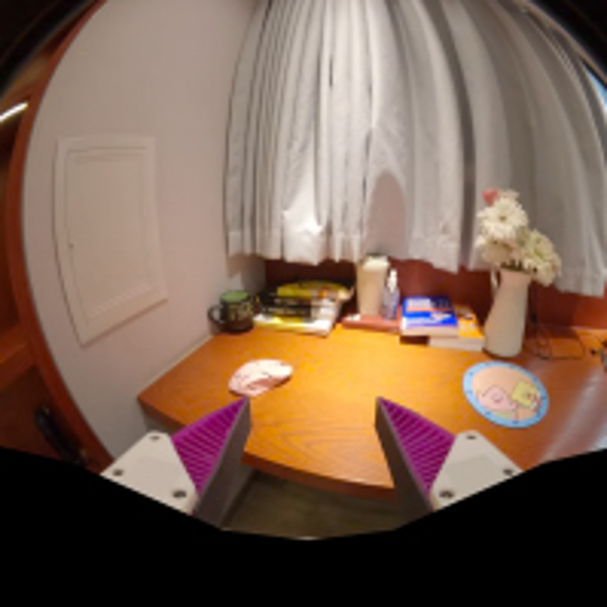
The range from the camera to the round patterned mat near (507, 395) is 387 millimetres.
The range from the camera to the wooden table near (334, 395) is 474 millimetres.
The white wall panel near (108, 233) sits 363 millimetres from the camera.
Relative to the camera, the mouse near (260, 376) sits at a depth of 483 millimetres.
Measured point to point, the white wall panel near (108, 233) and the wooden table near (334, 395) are 509 millimetres apart.
